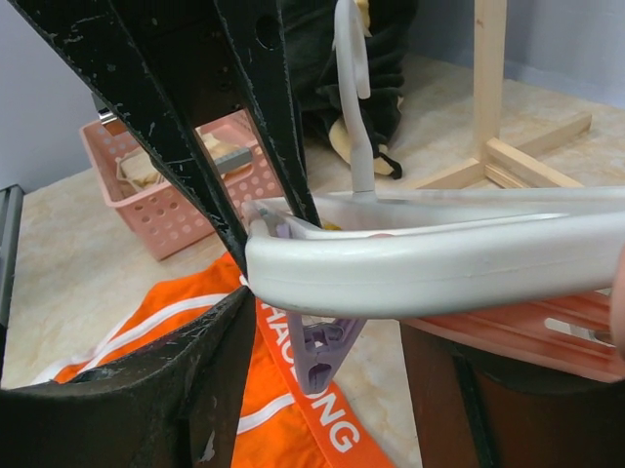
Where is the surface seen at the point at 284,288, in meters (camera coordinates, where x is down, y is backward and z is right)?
(0.010, -0.079, -0.005)

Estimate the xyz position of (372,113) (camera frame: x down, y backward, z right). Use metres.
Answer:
(-0.144, -0.501, 0.072)

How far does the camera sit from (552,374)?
7.0 cm

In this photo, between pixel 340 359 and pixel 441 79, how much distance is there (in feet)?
2.041

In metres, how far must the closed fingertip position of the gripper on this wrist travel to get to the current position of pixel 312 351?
0.021

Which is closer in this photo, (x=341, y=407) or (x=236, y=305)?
(x=236, y=305)

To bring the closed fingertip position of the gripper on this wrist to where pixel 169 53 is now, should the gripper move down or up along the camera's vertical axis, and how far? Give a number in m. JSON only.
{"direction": "up", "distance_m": 0.082}

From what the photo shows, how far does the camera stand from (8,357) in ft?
1.336

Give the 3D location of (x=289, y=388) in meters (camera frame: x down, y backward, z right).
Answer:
(0.109, -0.298, -0.016)

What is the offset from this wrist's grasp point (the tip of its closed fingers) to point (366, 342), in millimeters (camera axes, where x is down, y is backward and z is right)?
(61, -170, 35)

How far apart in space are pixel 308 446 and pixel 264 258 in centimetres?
21.8

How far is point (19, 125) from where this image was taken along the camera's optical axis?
2.236 ft

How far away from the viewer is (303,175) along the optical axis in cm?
14.0

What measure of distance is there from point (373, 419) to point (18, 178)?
2.359 ft

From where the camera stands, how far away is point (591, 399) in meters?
0.041

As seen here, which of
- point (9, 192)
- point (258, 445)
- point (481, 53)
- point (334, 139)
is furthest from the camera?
point (9, 192)

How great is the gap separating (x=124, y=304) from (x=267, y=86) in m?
0.360

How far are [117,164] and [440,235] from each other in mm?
631

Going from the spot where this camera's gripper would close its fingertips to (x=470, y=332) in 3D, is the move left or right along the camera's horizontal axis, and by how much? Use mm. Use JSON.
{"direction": "right", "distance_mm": 28}

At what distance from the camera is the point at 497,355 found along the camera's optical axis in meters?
0.085

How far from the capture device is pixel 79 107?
2.310 ft

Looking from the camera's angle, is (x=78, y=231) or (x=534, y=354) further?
(x=78, y=231)

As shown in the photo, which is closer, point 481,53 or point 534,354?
point 534,354

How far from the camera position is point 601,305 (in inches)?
3.36

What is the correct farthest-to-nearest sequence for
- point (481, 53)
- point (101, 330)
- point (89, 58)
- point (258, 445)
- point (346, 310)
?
1. point (101, 330)
2. point (481, 53)
3. point (258, 445)
4. point (89, 58)
5. point (346, 310)

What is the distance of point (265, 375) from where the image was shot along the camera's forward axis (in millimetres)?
311
